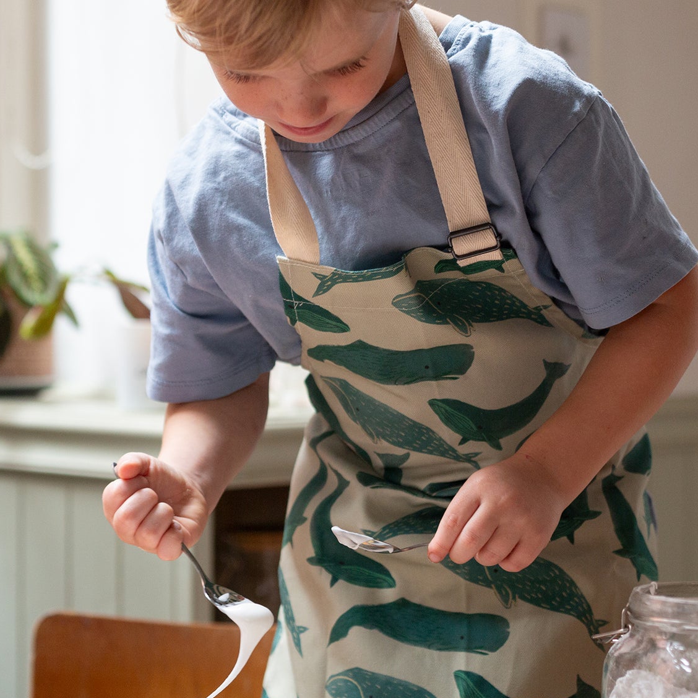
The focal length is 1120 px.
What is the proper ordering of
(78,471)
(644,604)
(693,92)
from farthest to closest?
(693,92) → (78,471) → (644,604)

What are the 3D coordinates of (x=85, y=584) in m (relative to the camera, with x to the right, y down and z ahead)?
(-0.38, 0.34, 1.59)

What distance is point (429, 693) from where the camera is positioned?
0.82 m

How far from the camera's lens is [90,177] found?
79.4 inches

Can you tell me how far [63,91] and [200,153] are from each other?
4.34ft

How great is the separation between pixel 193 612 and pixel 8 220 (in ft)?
3.23

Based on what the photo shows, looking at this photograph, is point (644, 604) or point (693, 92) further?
point (693, 92)

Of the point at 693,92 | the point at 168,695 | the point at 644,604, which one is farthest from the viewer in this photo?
the point at 693,92

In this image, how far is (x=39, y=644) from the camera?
1113 mm

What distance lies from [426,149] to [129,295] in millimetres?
984

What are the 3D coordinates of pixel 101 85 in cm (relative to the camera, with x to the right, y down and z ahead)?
(-44, -47, 200)

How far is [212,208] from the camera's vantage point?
844mm

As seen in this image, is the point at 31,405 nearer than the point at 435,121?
No

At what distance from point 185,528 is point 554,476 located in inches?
10.1

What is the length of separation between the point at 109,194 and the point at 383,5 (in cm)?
142

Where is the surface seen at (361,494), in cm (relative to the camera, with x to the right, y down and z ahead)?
(1, 11, 88)

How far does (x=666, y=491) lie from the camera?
1.99 m

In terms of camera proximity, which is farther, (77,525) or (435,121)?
(77,525)

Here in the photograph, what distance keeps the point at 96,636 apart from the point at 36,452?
0.56 metres

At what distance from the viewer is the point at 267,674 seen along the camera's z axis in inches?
37.2

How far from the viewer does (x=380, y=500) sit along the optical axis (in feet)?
2.86

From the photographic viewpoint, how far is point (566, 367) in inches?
33.7

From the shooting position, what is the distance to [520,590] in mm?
819
